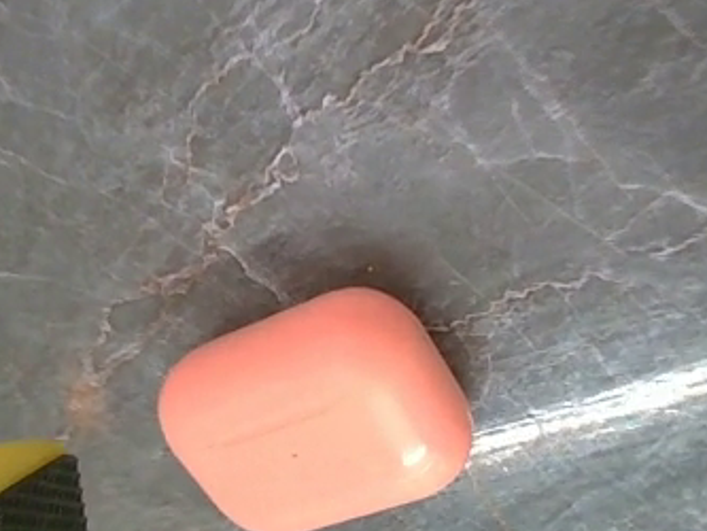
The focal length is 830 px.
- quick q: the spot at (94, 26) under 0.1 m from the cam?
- No
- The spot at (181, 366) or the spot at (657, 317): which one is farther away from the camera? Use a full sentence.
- Checking the spot at (181, 366) against the spot at (657, 317), the farther from the camera turns out to be the spot at (181, 366).
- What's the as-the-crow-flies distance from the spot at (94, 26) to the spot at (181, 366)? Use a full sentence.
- distance from the spot at (94, 26) to the spot at (181, 366) is roughly 0.067 m
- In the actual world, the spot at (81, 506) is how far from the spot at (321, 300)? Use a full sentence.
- The Euclidean distance from the spot at (81, 506) to the spot at (321, 300) measures 0.065 m.
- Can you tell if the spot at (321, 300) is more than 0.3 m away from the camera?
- No
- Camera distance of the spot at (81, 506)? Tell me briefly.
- The depth at the spot at (81, 506) is 0.102 m.
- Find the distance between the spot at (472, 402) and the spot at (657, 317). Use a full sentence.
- Going straight from the spot at (472, 402) to the spot at (657, 317) covers 0.042 m.
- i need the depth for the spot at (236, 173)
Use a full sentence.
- The camera is separated from the spot at (236, 173) by 0.161 m.
